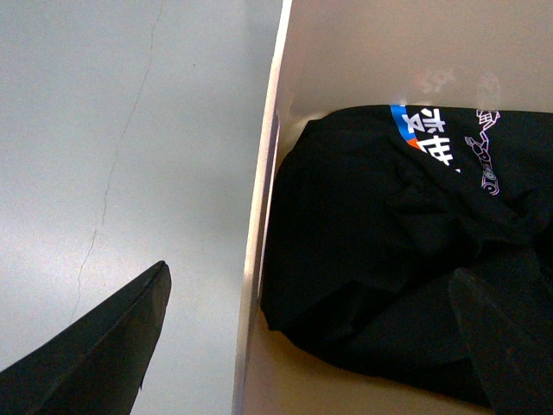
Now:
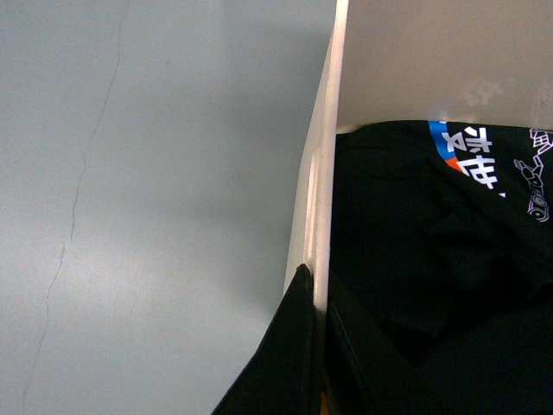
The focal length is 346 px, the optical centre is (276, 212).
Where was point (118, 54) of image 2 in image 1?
[149, 58]
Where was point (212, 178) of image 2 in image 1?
[229, 171]
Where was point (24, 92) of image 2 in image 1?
[65, 92]
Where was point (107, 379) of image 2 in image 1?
hidden
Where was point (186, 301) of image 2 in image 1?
[203, 281]
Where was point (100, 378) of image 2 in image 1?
hidden
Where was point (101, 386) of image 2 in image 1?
hidden
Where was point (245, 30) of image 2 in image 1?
[263, 39]
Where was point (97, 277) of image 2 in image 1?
[124, 257]
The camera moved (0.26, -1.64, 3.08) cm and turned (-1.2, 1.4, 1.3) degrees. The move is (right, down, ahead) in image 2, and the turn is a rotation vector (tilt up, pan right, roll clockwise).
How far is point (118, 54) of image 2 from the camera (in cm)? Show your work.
In image 1: (149, 58)
Lens distortion: small
Without the rotation = (149, 58) rotated by (1.2, -1.4, -1.3) degrees = (134, 51)
Shift in x = 134 - 118 = 16 px
Pixels from centre = 134 - 276 = -142 px
Depth = (focal length * move right - pixels from centre * move ahead) / shift = (346 * 0.26 - (-142) * 3.08) / 16 = (89.96 - (-437.36)) / 16 = 527.32 / 16 = 33.0 cm
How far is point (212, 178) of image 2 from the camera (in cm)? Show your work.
In image 1: (229, 171)
Lens distortion: small
Without the rotation = (229, 171) rotated by (1.2, -1.4, -1.3) degrees = (219, 165)
Shift in y = 165 - 178 = -13 px
Pixels from centre = 165 - 212 = -47 px
Depth = (focal length * move down - pixels from centre * move ahead) / shift = (346 * (-1.64) - (-47) * 3.08) / (-13) = (-567.44 - (-144.76)) / (-13) = -422.68 / (-13) = 32.5 cm
